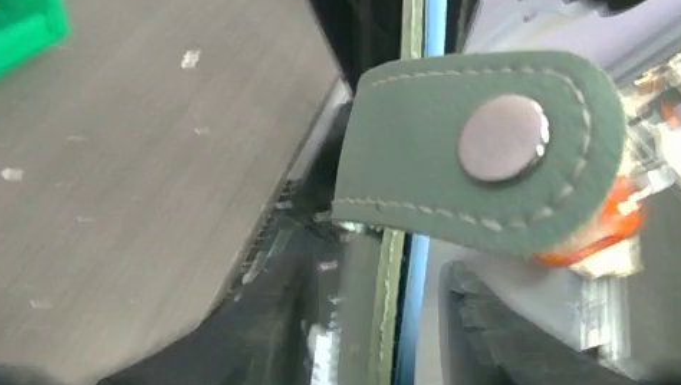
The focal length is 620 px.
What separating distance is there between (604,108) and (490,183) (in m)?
0.020

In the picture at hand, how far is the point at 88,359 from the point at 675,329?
3.391m

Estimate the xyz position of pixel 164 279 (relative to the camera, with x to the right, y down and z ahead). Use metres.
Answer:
(-0.147, 0.073, 0.533)

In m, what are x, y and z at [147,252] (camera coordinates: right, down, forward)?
(-0.161, 0.050, 0.535)

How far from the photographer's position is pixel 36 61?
1.825 feet

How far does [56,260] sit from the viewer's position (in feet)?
1.591

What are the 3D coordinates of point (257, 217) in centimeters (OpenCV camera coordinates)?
(-8.1, 2.5, 62.7)

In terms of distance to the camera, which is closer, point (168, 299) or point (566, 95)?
point (566, 95)

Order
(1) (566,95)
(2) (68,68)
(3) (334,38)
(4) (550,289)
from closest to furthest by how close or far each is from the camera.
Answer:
(1) (566,95) → (3) (334,38) → (2) (68,68) → (4) (550,289)

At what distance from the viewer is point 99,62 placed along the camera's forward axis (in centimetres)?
59.7

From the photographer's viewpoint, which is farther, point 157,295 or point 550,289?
point 550,289

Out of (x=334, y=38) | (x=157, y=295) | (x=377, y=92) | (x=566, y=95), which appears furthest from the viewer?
(x=157, y=295)

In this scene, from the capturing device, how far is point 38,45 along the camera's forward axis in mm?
526

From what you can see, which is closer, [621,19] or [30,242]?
[30,242]

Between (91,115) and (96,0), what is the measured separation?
0.141 metres

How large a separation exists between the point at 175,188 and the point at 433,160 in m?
0.507

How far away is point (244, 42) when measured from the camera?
2.430 feet

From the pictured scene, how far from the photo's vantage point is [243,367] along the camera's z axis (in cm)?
8.6

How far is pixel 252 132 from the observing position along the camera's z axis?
67.8 centimetres

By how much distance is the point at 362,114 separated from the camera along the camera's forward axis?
11.4 centimetres

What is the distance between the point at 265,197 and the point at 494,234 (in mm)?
561

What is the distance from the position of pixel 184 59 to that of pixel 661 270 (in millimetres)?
3463

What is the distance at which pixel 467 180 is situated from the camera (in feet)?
0.320
